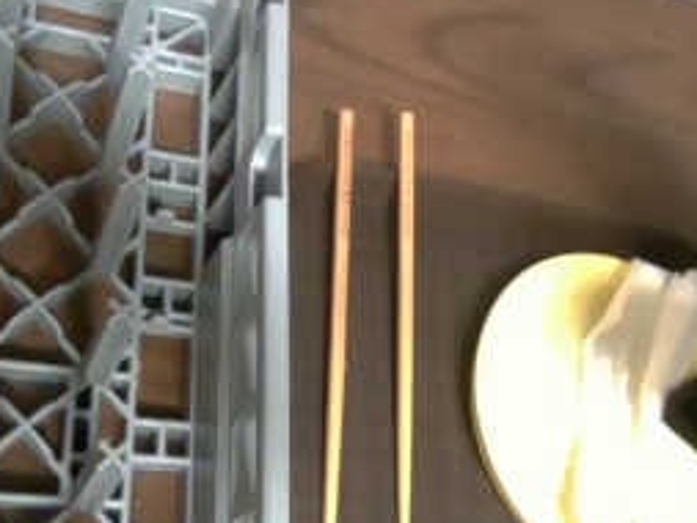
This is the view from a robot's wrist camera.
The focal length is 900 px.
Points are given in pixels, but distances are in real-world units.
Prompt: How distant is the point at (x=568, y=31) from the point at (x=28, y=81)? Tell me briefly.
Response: Straight line: 363 mm.

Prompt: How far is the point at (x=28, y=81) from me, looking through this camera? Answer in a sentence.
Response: It's about 419 mm away.

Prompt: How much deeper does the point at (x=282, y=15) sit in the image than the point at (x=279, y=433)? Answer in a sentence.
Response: I'd say 79 mm.

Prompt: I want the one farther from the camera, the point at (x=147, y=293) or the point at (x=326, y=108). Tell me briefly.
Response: The point at (x=326, y=108), I'd say.

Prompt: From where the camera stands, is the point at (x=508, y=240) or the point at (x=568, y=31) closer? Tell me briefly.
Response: The point at (x=508, y=240), by the look of it.

